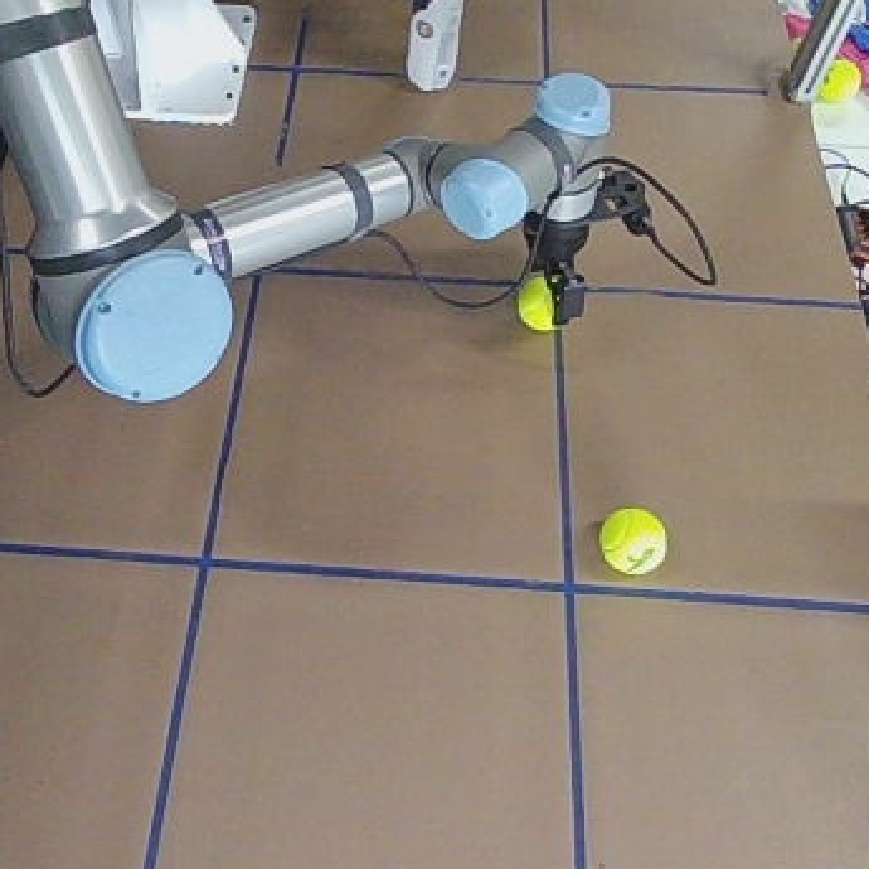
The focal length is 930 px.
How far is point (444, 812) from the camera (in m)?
0.886
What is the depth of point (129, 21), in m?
1.354
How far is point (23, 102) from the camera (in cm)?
62.4
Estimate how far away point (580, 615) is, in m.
0.992
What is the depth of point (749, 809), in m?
0.886
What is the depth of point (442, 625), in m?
0.985
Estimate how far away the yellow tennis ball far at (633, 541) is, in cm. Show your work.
Real size ≈ 6.7 cm
Opposite edges: (600, 541), (666, 541)
Size in pixels = 666 - 600 = 66 px
Distance from the camera = focal length × real size / size in pixels = 930 × 6.7 / 66 = 94.4 cm
